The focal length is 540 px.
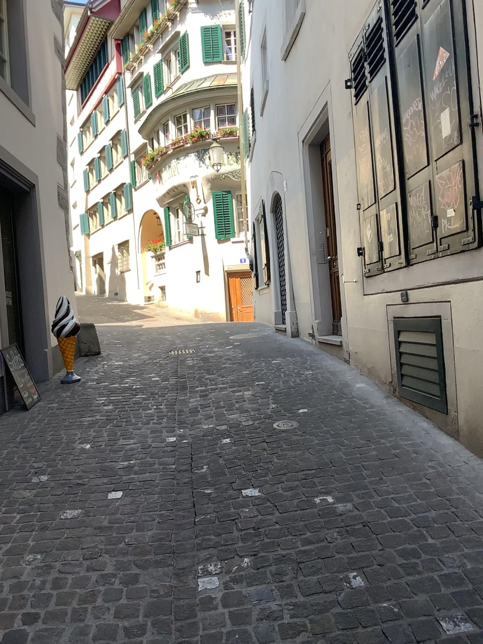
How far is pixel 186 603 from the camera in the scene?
206cm

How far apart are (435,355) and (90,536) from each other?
241cm

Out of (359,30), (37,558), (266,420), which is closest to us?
(37,558)

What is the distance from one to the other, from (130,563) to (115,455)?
1.32 metres

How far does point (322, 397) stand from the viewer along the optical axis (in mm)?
4578

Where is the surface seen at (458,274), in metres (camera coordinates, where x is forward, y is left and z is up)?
(3.17, -1.27, 0.27)

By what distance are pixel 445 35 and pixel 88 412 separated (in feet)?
12.3

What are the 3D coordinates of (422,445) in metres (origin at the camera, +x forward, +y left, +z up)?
(3.33, -1.12, -0.78)

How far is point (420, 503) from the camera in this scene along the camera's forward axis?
2.63 meters

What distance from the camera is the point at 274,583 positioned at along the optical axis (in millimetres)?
2133

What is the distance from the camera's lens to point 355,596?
6.61ft

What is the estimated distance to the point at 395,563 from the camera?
7.17ft

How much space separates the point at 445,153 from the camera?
312 centimetres

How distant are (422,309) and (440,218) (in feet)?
2.32

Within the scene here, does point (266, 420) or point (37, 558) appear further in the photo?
point (266, 420)

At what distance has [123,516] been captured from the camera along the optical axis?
2.78 meters

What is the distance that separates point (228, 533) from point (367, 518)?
659 mm

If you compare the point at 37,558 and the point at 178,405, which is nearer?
the point at 37,558

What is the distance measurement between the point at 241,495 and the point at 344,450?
0.81 metres

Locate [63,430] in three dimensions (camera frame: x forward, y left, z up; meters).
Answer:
(4.15, 1.39, -0.85)

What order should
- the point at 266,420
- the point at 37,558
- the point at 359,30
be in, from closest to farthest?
1. the point at 37,558
2. the point at 266,420
3. the point at 359,30

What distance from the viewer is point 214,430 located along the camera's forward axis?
13.1 feet

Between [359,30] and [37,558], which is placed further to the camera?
[359,30]
